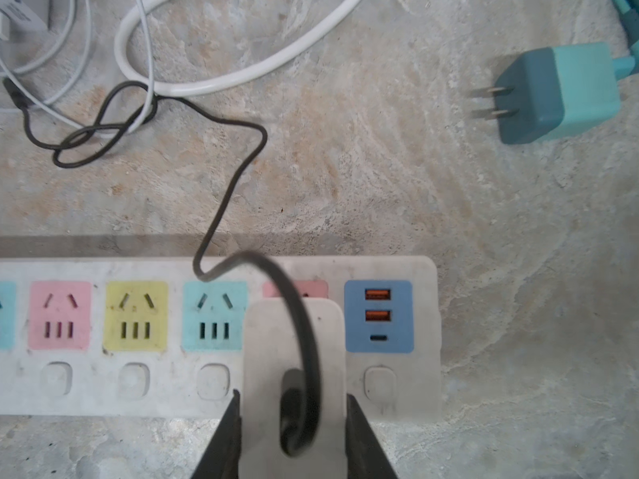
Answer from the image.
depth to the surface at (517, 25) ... 19.4cm
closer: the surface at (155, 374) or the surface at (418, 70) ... the surface at (155, 374)
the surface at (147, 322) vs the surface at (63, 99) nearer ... the surface at (147, 322)
